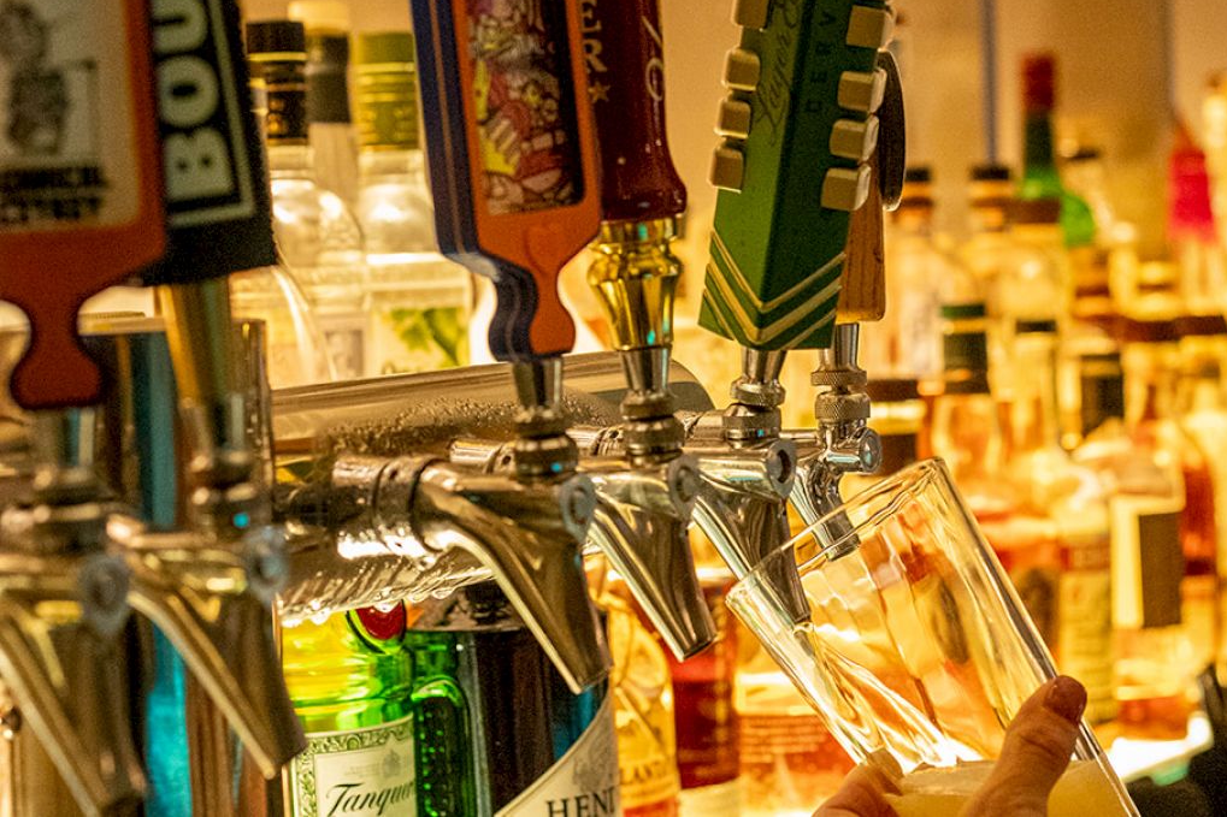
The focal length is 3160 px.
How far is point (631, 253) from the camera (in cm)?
129.6
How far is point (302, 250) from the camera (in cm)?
161.5
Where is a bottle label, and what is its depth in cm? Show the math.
Position in the image: (1089, 620)
Opposite edges: (1081, 534), (1096, 721)
Span in the image = √((1096 − 1081)² + (721 − 534)²) = 188 px
Physical span ≈ 12.2 cm
Depth = focal length × physical span / span in the image = 3160 × 12.2 / 188 = 205.1 cm
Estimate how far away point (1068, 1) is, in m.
2.541
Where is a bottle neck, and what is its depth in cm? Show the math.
Position in the image: (1033, 394)
Opposite edges: (1032, 450), (1036, 332)
Span in the image = √((1036 − 1032)² + (450 − 332)²) = 118 px
Physical span ≈ 8.1 cm
Depth = focal length × physical span / span in the image = 3160 × 8.1 / 118 = 216.9 cm
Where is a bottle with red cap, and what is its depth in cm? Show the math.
Position in the image: (1043, 152)
Opposite edges: (1026, 57), (1071, 248)
Span in the image = √((1071 − 1026)² + (248 − 57)²) = 196 px
Physical span ≈ 14.6 cm
Depth = focal length × physical span / span in the image = 3160 × 14.6 / 196 = 235.4 cm
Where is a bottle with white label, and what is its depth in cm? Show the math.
Position in the image: (1146, 537)
Opposite edges: (1137, 318), (1151, 736)
Span in the image = √((1151 − 1137)² + (736 − 318)²) = 418 px
Physical span ≈ 29.2 cm
Depth = focal length × physical span / span in the image = 3160 × 29.2 / 418 = 220.7 cm
